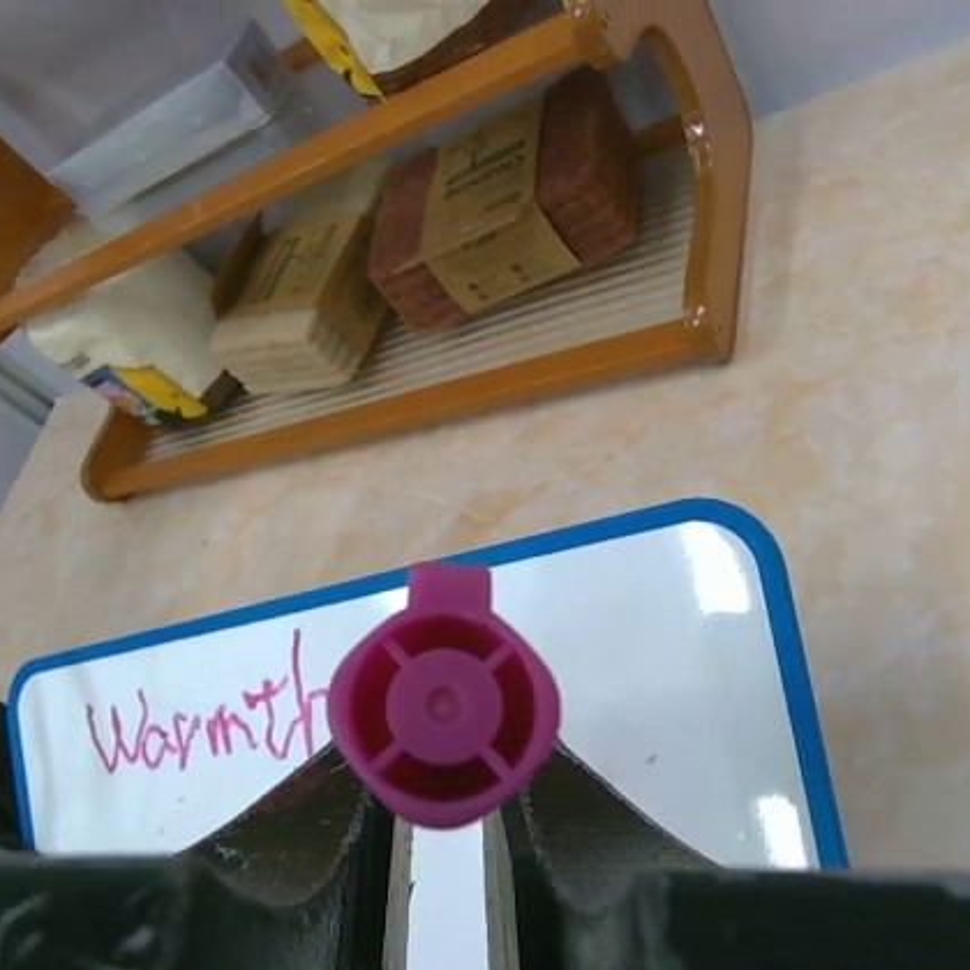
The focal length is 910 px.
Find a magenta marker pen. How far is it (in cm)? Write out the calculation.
Position in the image: (444, 705)
Edges: (388, 619), (501, 804)
Size in pixels = √((501 - 388)² + (804 - 619)²) = 217 px
Physical size ≈ 1.7 cm
Depth = focal length × physical size / size in pixels = 910 × 1.7 / 217 = 7.1 cm
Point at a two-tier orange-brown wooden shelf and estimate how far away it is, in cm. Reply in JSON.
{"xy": [710, 209], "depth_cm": 43.5}
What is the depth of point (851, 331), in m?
0.404
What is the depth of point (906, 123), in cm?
45.3
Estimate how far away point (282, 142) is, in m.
0.483
